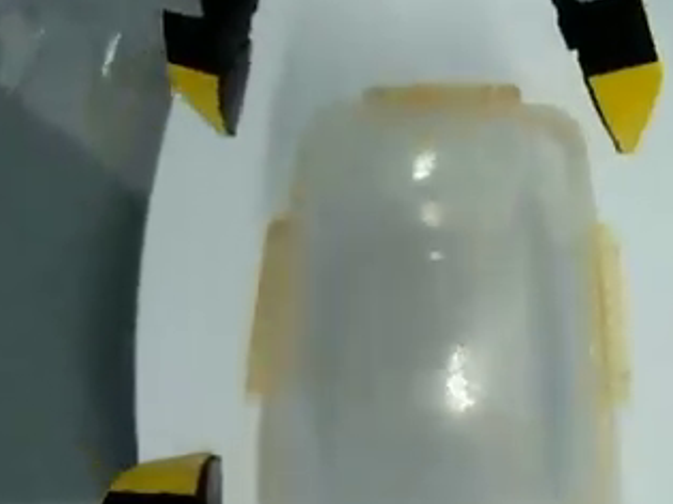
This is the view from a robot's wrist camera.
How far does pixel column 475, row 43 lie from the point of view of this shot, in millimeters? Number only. 266
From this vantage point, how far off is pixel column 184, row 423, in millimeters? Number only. 212
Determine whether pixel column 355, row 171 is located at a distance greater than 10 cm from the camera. yes
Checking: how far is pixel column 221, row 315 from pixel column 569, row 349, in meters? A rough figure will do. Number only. 0.17
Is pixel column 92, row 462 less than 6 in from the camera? no
